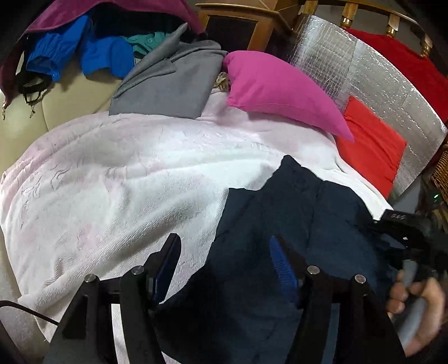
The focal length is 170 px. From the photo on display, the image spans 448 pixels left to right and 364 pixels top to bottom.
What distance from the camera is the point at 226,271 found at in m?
0.13

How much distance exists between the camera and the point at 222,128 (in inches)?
16.69

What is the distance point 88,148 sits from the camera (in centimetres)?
24.8

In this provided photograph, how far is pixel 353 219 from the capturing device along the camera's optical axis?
19.4cm

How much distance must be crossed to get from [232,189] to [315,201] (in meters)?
0.12

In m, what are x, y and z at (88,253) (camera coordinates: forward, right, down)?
(0.138, -0.151, 0.068)

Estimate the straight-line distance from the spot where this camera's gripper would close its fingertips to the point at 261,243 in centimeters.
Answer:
4.4

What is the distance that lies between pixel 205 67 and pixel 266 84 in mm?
227

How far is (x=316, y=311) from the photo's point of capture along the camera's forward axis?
46 mm

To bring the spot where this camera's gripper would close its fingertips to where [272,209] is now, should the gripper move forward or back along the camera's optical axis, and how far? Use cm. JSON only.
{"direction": "forward", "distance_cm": 5.5}

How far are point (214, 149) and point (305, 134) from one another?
283mm

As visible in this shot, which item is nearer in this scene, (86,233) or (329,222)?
(86,233)

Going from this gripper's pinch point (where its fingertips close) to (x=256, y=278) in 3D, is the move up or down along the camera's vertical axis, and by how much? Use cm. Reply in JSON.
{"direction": "down", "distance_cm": 3.7}

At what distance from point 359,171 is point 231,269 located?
2.258 feet

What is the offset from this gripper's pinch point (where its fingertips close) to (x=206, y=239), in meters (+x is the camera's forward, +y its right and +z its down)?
(0.066, -0.020, 0.020)

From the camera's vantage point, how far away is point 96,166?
214 mm

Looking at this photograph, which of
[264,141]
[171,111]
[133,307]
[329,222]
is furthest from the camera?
[264,141]

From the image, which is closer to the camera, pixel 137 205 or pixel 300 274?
pixel 300 274

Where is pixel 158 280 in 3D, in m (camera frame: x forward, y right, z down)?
(0.068, -0.030, 0.040)

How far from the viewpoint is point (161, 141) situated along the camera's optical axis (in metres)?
0.30

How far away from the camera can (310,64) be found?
0.60 meters

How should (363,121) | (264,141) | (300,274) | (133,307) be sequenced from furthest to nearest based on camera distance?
(363,121)
(264,141)
(300,274)
(133,307)

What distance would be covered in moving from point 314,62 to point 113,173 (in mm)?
951

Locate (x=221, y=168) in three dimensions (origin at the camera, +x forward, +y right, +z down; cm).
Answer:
(29.1, -0.4, -4.0)

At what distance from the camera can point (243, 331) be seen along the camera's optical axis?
0.322ft

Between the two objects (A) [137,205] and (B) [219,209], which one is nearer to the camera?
(A) [137,205]

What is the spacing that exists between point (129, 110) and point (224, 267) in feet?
1.37
